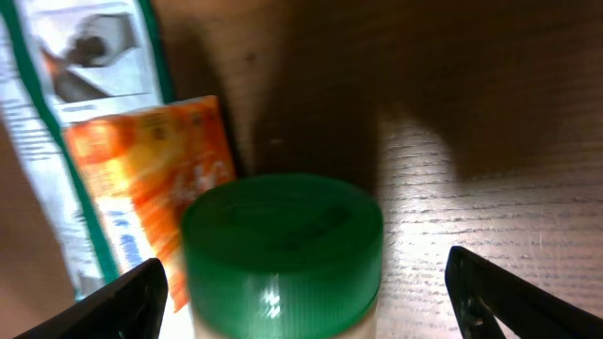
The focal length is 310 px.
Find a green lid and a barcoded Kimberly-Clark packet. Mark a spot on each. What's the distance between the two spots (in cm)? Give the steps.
Green lid: at (284, 231), depth ~ 8.9 cm
Barcoded Kimberly-Clark packet: at (85, 71), depth ~ 13.6 cm
Difference in the image plane ~ 11.0 cm
Depth difference = 13.6 - 8.9 = 4.7 cm
Distance = sqrt(difference in the image plane**2 + depth difference**2) = sqrt(11.0**2 + 4.7**2) = 12.0 cm
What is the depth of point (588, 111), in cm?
8.9
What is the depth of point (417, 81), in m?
0.103
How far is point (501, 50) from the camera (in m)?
0.092
